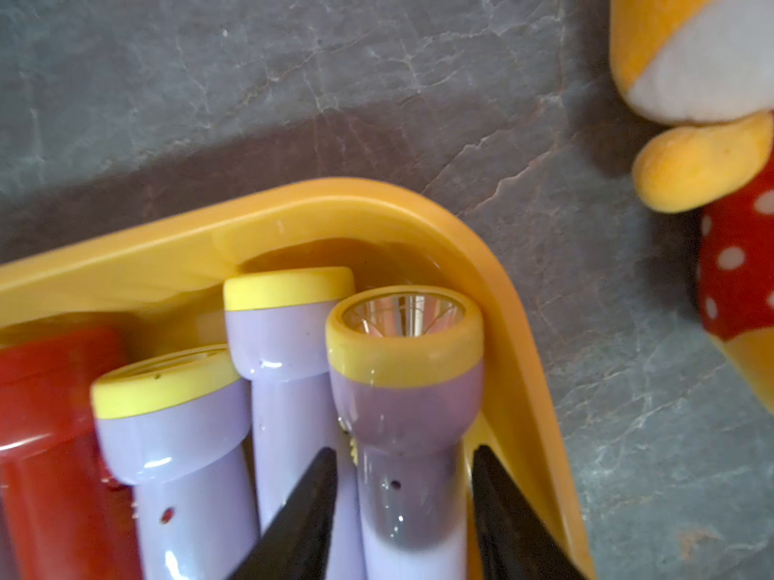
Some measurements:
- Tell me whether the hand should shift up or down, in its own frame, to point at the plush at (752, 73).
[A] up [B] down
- [A] up
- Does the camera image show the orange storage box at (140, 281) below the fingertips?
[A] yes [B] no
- [B] no
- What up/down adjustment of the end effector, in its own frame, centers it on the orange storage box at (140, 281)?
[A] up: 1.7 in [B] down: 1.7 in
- [A] up: 1.7 in
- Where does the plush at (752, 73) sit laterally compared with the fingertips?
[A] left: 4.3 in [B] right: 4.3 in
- [B] right: 4.3 in
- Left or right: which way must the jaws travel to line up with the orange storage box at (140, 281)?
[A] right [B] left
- [B] left
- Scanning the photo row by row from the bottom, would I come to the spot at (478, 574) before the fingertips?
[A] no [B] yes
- [B] yes
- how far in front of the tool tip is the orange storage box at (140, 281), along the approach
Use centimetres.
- 2.9 cm
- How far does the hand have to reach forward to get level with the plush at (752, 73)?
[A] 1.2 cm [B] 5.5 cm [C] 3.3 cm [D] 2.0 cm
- [B] 5.5 cm
